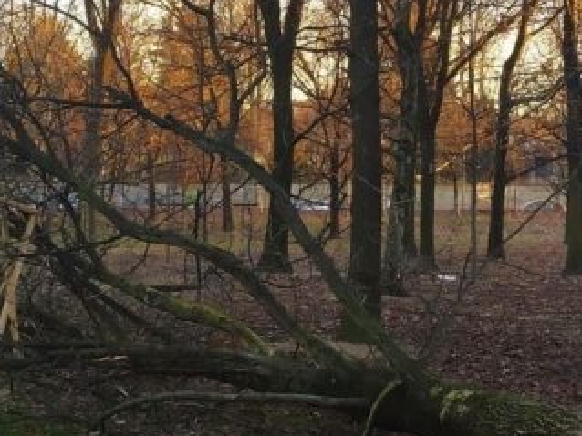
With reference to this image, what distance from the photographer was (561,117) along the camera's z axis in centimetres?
1794

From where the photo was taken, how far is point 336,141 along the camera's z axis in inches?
778

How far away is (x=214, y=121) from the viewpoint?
36.4ft

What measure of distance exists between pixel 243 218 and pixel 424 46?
919cm

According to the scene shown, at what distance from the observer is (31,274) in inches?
411

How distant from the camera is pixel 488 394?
7.04 meters

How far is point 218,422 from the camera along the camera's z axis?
28.9ft

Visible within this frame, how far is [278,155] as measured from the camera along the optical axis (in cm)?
1658

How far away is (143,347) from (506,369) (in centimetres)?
378

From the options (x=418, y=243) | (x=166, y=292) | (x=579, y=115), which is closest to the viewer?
(x=166, y=292)

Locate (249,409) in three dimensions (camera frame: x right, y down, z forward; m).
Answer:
(-0.33, 1.51, 9.15)

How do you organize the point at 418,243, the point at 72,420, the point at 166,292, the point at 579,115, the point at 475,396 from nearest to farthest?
the point at 475,396 < the point at 72,420 < the point at 166,292 < the point at 579,115 < the point at 418,243

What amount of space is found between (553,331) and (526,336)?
69 centimetres

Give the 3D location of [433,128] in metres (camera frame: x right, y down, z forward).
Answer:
(2.81, -1.76, 22.59)

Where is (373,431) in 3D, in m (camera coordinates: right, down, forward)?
(0.57, 1.48, 8.04)

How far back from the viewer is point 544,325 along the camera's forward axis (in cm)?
1433

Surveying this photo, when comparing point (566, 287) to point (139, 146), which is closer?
point (139, 146)

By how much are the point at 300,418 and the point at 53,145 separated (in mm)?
3533

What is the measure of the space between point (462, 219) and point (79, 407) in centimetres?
4726

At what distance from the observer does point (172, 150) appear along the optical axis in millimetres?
12905

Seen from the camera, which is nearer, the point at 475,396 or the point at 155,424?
the point at 475,396

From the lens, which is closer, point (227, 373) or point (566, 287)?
point (227, 373)

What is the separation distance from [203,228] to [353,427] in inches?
121
